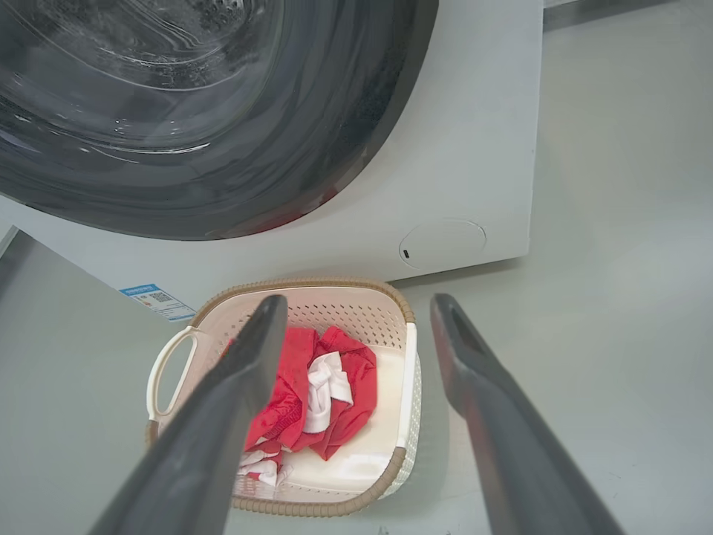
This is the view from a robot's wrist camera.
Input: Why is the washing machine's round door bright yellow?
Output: The round door isn't yellow; it is dark grey or black with a glassy surface.
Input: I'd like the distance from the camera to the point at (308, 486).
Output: 0.40 m
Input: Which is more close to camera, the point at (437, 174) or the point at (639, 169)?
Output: the point at (437, 174)
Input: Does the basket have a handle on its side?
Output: Yes, it does.
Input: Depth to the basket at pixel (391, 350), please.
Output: 0.49 m
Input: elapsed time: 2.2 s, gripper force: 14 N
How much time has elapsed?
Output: The elapsed time is 2.2 s.
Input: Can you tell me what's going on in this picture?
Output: A two-fingered gripper is held above a basket of red and white fabric on a grey floor, next to a white front-loading washing machine.
